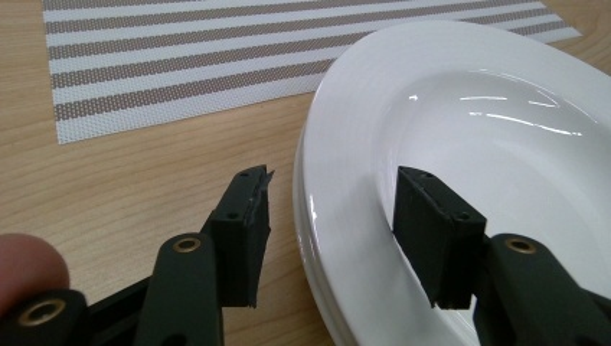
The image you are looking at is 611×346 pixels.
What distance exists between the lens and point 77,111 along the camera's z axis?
15.6 cm

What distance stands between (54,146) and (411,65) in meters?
0.171

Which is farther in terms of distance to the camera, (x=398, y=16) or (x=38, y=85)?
(x=398, y=16)

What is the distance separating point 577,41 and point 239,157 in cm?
37.4

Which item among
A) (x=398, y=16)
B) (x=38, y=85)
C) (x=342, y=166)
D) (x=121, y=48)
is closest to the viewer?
(x=342, y=166)

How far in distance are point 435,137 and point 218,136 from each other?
113mm

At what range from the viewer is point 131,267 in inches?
4.90

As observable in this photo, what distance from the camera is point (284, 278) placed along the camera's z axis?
0.134 metres

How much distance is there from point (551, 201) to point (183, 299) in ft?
0.629

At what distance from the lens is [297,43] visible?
219 mm

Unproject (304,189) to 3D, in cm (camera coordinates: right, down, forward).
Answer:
(0.0, 0.6, 10.2)

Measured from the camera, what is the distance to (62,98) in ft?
0.519

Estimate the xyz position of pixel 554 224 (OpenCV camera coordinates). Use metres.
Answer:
(0.131, 0.027, 0.162)

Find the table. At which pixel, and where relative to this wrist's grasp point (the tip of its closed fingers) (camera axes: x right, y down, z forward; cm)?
(130, 179), offset (-9.1, -0.3, 3.1)

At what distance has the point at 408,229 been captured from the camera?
0.276ft

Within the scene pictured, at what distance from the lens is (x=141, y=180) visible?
14.4cm

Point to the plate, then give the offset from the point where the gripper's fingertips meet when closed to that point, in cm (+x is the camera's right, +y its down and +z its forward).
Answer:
(497,144), offset (9.7, -2.2, 5.9)

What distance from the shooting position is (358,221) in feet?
0.301

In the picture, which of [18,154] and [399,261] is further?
[18,154]
